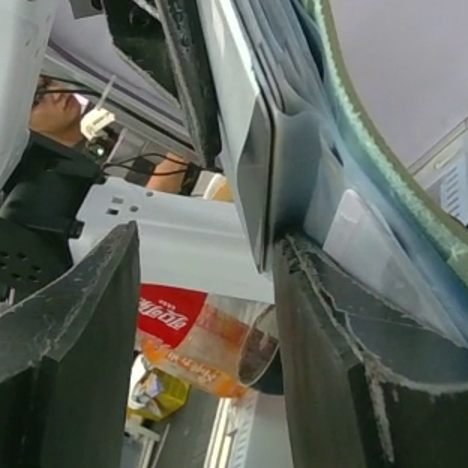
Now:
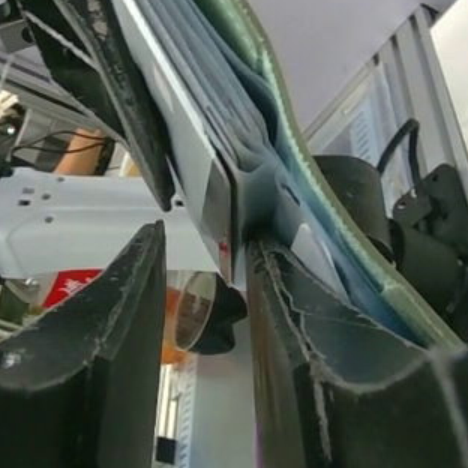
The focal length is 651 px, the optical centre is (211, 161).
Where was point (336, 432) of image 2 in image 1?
on the gripper
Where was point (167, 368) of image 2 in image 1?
[225, 401]
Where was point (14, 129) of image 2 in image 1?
[104, 150]
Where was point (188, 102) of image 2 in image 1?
moved
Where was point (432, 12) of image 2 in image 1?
out of view
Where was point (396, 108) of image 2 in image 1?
out of view
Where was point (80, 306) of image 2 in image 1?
on the gripper
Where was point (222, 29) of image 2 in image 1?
moved
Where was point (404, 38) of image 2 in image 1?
out of view
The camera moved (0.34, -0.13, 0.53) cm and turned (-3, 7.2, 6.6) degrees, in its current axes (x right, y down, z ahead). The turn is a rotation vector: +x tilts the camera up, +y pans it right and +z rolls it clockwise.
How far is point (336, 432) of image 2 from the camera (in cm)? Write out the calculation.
In image 1: it moves with the camera, so can't triangulate
Depth by eye ≈ 4.8 cm
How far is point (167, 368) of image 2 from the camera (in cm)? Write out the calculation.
In image 1: (225, 401)
Lens distortion: small
With the camera's turn undone = (225, 401) rotated by (3, -7.2, -6.6) degrees = (169, 365)
Shift in y = 365 - 368 = -3 px, too small to triangulate
Depth by eye ≈ 91.6 cm
